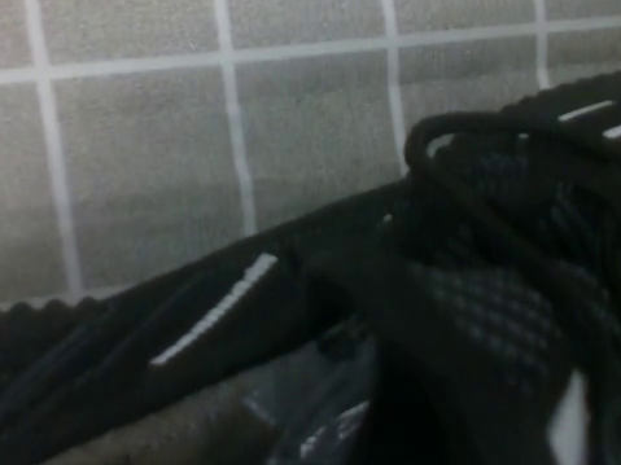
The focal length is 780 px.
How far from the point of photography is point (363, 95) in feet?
0.593

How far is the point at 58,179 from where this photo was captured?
0.530ft

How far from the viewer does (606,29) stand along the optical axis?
198mm

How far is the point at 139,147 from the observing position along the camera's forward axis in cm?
16.6

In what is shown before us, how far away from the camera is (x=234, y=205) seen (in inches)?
6.77

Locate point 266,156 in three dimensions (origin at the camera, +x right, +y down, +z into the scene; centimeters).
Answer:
(-1.0, -1.7, 17.4)

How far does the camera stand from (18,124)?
0.160 m

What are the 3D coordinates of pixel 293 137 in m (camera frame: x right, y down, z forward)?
(-0.004, -0.021, 0.176)

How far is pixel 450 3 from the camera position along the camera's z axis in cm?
18.7

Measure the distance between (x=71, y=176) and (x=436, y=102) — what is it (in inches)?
3.35

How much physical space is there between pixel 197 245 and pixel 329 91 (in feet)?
0.152

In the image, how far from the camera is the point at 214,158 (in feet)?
0.561

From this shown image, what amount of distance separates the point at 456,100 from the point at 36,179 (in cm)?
9.7

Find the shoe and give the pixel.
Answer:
(211, 315)

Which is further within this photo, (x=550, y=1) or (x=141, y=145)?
(x=550, y=1)

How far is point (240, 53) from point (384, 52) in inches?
1.34
